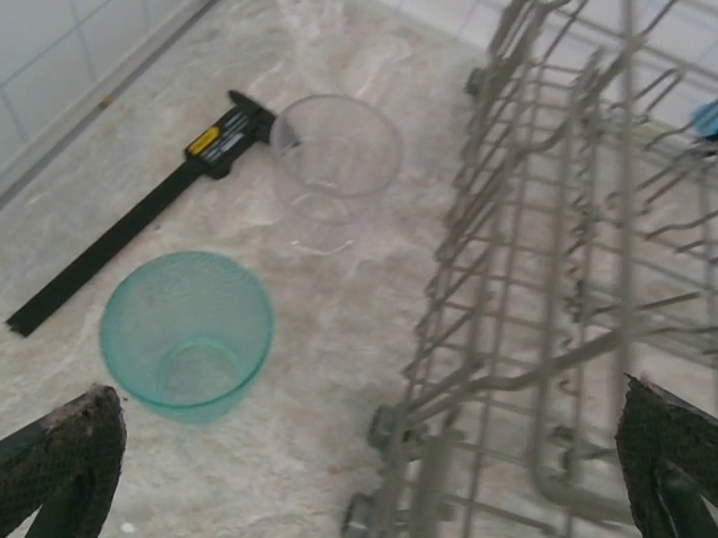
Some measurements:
The pale teal textured cup near <187, 335> is positioned to the gripper's left.
With respect to the gripper tips, the lateral displacement of the black caliper near <144, 212> is 0.157m to the left.
The forward offset of the pale teal textured cup near <187, 335> from the gripper's fingertips along the approach axis is 0.189m.
